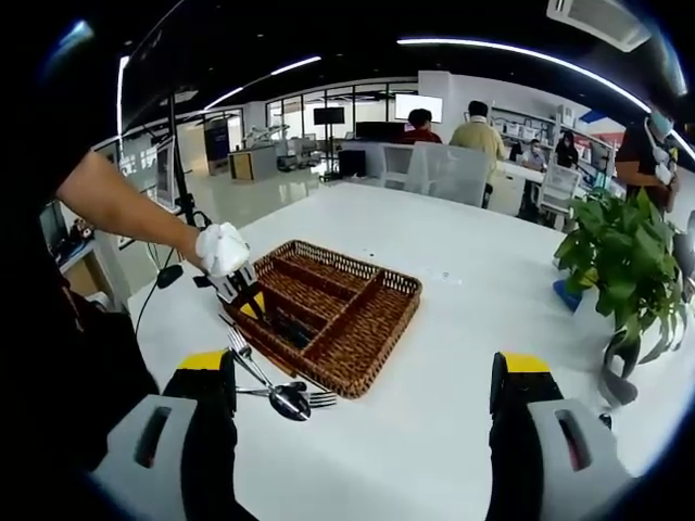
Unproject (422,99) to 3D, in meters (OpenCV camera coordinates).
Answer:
(0.856, -2.079, 2.497)

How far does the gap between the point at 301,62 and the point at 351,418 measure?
5.46 m

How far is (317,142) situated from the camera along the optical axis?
5.56m

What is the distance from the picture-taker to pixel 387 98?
489.4 cm

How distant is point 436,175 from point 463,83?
4720 mm

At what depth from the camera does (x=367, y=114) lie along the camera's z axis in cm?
531.8

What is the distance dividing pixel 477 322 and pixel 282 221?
0.71 metres

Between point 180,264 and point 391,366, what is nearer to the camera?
point 391,366

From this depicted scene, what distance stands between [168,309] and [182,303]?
45 millimetres

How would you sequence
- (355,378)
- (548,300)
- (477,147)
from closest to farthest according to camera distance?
(355,378)
(548,300)
(477,147)

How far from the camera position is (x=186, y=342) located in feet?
1.11

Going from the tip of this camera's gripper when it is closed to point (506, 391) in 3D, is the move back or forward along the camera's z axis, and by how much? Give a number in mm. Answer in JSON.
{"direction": "back", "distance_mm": 60}

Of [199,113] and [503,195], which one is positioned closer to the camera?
[503,195]

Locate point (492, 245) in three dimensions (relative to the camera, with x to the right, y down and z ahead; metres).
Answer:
(0.471, -0.026, 0.715)

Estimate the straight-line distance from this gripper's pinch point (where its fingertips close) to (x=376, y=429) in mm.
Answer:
214

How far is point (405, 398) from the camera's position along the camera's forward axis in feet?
0.93

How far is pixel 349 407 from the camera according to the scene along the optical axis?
0.27 meters

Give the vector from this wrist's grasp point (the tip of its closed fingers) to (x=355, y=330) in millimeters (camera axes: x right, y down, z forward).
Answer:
(-18, 84, 268)

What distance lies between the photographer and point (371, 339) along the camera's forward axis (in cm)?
38.0

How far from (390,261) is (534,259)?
1.727 feet

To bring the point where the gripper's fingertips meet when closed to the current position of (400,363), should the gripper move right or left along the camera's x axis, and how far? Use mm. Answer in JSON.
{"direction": "right", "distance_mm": 55}

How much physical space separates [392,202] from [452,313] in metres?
0.72

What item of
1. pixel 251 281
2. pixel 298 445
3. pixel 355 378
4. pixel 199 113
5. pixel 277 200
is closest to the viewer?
pixel 298 445

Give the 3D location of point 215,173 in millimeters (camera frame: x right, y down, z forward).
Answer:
(-4351, -2426, 5624)

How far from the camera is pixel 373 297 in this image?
0.47 m

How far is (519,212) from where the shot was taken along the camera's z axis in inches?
95.43

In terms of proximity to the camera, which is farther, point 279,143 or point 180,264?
point 279,143
